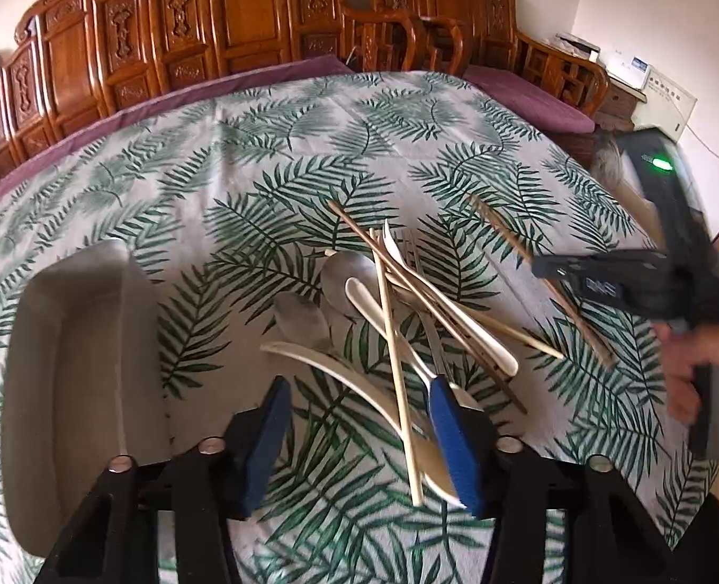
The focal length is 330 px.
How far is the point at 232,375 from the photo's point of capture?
18.8cm

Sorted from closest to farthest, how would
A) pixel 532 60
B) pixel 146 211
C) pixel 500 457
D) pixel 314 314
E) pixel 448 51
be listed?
pixel 500 457, pixel 314 314, pixel 146 211, pixel 448 51, pixel 532 60

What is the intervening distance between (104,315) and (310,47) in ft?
3.79

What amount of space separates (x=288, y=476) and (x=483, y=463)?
0.12 metres

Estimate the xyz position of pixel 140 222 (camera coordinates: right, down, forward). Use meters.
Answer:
(-0.221, -0.072, 0.270)

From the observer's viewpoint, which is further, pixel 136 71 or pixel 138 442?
pixel 136 71

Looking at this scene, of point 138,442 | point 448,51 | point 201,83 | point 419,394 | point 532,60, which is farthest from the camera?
point 532,60

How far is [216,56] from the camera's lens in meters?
0.83

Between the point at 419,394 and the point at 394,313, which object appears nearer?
the point at 419,394

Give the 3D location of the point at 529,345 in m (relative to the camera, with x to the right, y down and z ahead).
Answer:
(0.121, 0.038, 0.209)

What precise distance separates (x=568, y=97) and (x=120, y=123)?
160.2 centimetres

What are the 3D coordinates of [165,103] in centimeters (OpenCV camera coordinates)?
(-60.0, -59.1, 75.6)

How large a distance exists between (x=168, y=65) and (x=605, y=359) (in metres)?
1.33

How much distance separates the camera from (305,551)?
0.13 m

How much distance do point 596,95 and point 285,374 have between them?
1.36 metres

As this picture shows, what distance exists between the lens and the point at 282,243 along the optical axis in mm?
255

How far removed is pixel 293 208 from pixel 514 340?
0.21m

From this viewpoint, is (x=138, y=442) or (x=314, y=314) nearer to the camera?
(x=138, y=442)

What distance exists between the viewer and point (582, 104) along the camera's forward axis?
0.90 meters

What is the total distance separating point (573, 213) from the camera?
31.0cm

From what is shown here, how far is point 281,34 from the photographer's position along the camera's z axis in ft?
2.80

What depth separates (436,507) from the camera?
0.480 feet

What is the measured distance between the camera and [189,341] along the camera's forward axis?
19.9cm
